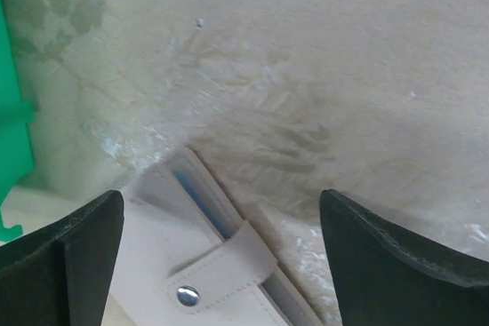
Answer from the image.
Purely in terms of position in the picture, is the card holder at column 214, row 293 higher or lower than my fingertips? In the picture, the card holder at column 214, row 293 appears lower than the fingertips.
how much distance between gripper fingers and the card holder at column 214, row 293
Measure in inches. 1.7 in, roughly.
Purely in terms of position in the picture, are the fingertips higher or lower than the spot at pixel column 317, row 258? In the picture, the fingertips appear higher than the spot at pixel column 317, row 258.
